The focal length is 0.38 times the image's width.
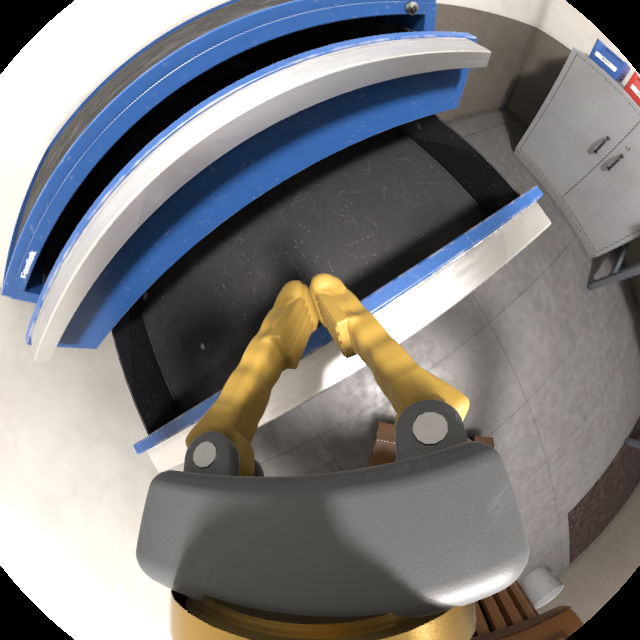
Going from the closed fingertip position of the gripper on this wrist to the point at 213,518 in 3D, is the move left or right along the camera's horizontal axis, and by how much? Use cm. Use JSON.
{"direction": "left", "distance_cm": 1.8}

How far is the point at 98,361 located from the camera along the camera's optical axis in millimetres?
696

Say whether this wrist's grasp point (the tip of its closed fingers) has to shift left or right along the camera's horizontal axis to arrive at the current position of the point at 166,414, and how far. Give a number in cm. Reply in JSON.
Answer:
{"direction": "left", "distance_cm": 24.0}

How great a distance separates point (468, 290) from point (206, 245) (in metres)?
0.386

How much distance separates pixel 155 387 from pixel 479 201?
1.972ft

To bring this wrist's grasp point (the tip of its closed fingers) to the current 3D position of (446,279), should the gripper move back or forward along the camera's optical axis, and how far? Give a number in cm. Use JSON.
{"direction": "forward", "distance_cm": 6.2}

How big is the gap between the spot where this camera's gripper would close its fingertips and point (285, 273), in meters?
0.216

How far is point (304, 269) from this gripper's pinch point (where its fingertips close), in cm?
20.9

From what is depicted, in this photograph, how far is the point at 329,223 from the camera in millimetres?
337

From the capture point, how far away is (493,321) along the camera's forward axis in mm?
793

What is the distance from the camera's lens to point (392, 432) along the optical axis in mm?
717

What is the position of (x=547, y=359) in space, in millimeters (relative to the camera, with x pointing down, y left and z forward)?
(173, -997, 723)

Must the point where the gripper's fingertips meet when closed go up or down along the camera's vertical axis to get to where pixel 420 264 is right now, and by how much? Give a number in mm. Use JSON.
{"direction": "up", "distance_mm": 37}

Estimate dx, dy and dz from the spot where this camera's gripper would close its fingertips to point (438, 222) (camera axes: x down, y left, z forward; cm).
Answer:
(-13.2, -17.9, 17.6)

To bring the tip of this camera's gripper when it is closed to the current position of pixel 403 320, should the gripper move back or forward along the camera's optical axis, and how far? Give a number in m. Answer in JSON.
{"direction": "forward", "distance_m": 0.064}

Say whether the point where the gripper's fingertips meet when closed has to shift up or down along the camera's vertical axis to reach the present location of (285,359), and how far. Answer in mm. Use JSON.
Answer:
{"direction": "down", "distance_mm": 30}

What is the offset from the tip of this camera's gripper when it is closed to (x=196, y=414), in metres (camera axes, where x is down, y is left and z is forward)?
(0.111, 0.125, 0.082)

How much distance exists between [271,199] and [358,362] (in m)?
0.303

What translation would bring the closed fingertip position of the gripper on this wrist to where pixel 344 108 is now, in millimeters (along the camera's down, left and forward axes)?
(-186, -26, 31)

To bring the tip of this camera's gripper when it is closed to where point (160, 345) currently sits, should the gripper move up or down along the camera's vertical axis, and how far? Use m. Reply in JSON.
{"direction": "down", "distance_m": 0.057}
